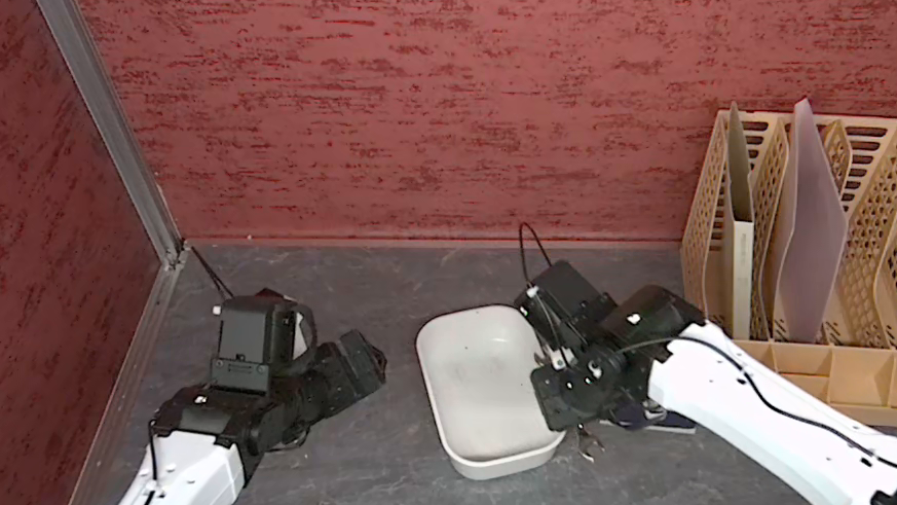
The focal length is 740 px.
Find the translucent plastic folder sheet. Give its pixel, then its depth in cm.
(812, 256), 102.1 cm
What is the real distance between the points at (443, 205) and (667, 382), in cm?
72.1
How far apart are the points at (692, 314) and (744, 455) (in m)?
0.11
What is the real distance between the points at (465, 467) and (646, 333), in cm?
41.1
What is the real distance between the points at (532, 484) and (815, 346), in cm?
43.0
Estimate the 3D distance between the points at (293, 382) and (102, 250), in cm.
54.5
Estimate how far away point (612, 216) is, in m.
1.23
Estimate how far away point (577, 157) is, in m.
1.13
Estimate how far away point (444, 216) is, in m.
1.23
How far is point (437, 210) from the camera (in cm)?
122.2
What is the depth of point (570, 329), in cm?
63.5
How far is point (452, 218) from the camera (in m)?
1.23
